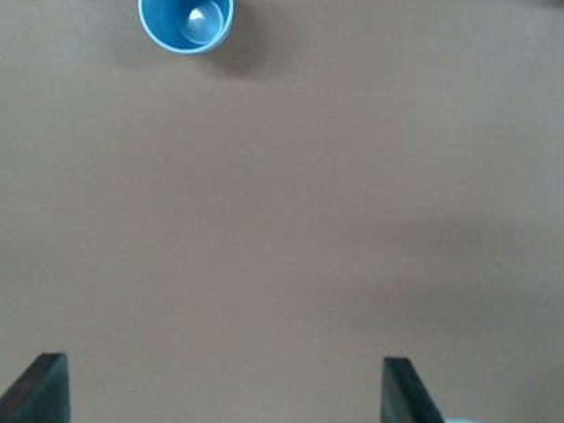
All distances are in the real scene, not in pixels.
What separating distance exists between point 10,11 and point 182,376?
441 millimetres

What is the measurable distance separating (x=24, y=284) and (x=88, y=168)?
6.09 inches

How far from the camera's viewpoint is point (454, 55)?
55.0 cm

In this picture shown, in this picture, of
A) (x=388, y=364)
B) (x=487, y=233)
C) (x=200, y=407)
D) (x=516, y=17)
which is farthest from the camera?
(x=200, y=407)

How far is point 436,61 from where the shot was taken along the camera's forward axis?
0.551 m

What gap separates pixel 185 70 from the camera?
1.791ft

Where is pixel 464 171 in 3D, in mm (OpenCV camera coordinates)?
(196, -44, 579)

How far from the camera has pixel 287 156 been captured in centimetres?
57.0

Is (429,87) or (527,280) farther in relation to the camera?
(527,280)

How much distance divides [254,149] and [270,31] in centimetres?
12.4

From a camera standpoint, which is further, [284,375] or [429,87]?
[284,375]

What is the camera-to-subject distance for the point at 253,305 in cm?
60.7

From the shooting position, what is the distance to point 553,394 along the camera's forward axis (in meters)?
0.643

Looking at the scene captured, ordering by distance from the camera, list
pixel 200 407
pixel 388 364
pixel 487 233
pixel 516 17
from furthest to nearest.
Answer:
pixel 200 407 → pixel 487 233 → pixel 516 17 → pixel 388 364

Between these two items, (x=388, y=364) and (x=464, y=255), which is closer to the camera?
(x=388, y=364)

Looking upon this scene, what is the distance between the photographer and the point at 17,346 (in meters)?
0.612

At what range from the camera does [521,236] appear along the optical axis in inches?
23.50

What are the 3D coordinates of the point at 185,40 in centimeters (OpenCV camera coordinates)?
(-9.8, -17.5, 53.0)

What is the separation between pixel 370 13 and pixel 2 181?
16.98 inches

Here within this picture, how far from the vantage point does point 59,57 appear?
539 millimetres

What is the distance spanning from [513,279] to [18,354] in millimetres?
570

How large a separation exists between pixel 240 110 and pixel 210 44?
124mm

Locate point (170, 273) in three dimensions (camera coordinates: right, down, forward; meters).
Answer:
(-0.125, 0.068, 0.596)
